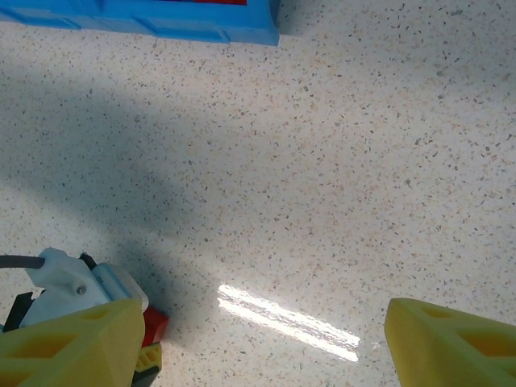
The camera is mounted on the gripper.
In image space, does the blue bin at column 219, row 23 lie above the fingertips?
yes
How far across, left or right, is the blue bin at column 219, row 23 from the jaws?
left: 3.1 centimeters
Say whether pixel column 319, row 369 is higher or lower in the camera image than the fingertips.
lower
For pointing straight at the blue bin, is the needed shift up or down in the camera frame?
up
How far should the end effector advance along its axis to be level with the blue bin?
18.8 centimeters
